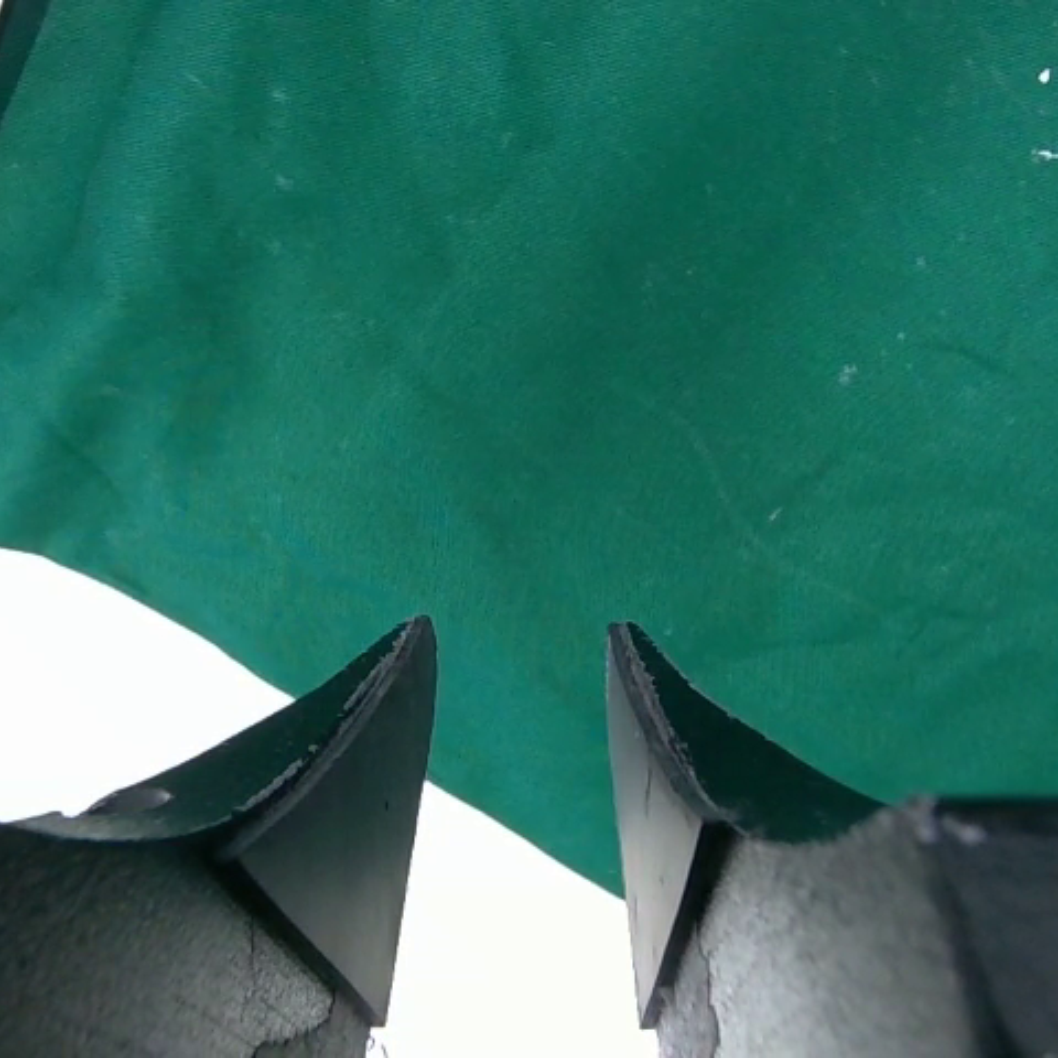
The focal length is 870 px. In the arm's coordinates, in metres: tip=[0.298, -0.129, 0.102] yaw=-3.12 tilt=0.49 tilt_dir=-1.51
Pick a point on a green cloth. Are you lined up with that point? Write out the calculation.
Green cloth: at (812, 342)
Going straight down, the gripper lands at: (544, 478)
Gap right in the image ~ 0.066 m
Gap up in the image ~ 0.036 m
Image right, in the arm's axes = (cos(yaw), sin(yaw)) = (cos(-3.12), sin(-3.12)) = (-1.000, -0.022)
Image up, in the arm's axes = (-sin(yaw), cos(yaw)) = (0.022, -1.000)
Move = gap right * image right + gap up * image up = 0.066 * (-1.000, -0.022) + 0.036 * (0.022, -1.000) = (-0.065, -0.037) m
Target = tip + move = (0.298, -0.129) + (-0.065, -0.037) = (0.233, -0.166) m
Length of the move = sqrt((-0.065)**2 + (-0.037)**2) = 0.075 m
Lined up (within 0.02 m)? 0.075 >= 0.02, so no
